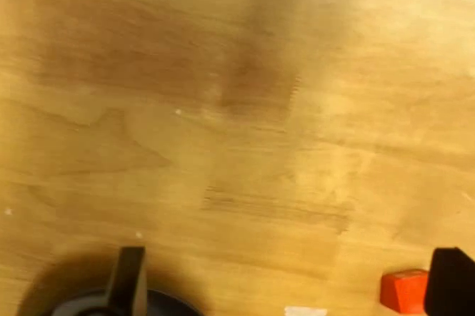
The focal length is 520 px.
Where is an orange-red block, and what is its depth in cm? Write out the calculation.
Location: (403, 284)
Opposite edges: (404, 270), (404, 314)
Size in pixels = 314 - 270 = 44 px
Real size ≈ 4.1 cm
Distance from the camera = focal length × real size / size in pixels = 520 × 4.1 / 44 = 48.5 cm
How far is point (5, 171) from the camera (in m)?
0.41
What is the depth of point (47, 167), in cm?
41.1
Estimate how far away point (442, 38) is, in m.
0.42
